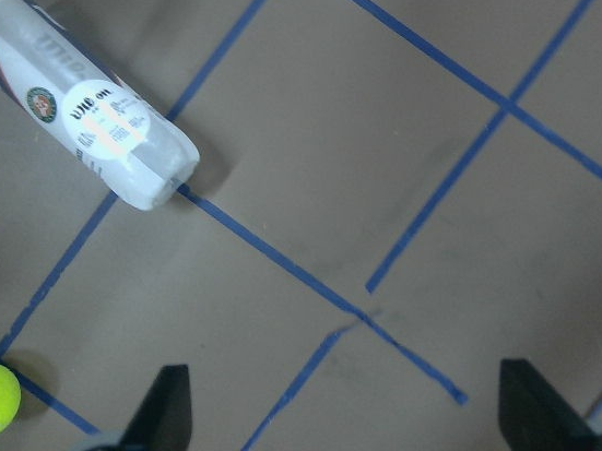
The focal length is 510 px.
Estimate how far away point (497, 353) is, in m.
0.467
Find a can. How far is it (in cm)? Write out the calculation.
Pixel: (78, 113)
Endpoints: (44, 128), (100, 66)
Size in the image = √((100 − 44)² + (128 − 66)²) = 84 px
Real size ≈ 6.8 cm
Distance from the camera = focal length × real size / size in the image = 510 × 6.8 / 84 = 41.3 cm
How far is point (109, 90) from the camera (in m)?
0.406
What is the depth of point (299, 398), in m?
0.471
